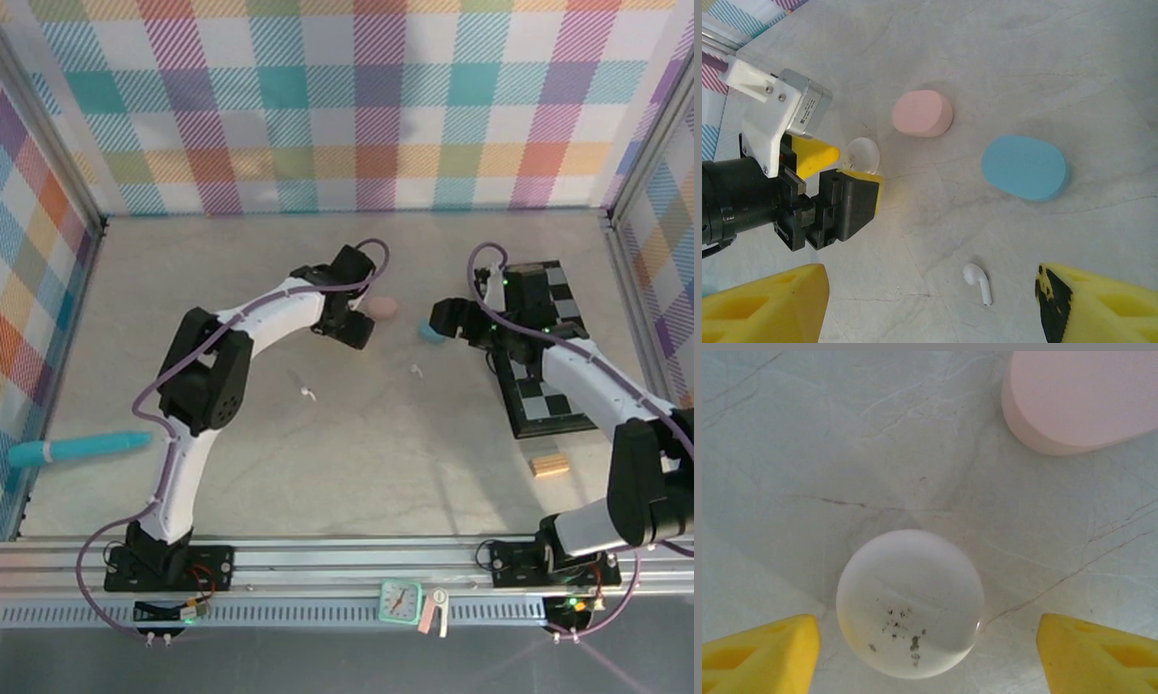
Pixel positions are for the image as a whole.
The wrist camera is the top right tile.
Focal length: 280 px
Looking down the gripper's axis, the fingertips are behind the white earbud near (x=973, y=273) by 9.2 centimetres.
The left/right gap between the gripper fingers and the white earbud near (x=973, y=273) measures 3.5 centimetres right.
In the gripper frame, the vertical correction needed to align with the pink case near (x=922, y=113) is 0.9 centimetres up.
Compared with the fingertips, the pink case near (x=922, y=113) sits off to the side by 0.5 centimetres left.
